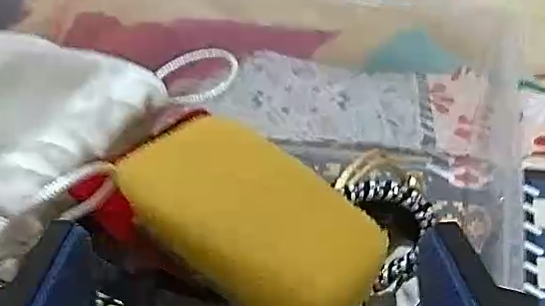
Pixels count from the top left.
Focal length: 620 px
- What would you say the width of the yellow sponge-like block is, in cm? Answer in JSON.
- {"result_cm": 3.6}
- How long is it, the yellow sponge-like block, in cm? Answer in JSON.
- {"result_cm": 6.5}
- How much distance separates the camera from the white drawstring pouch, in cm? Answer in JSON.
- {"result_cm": 17.7}
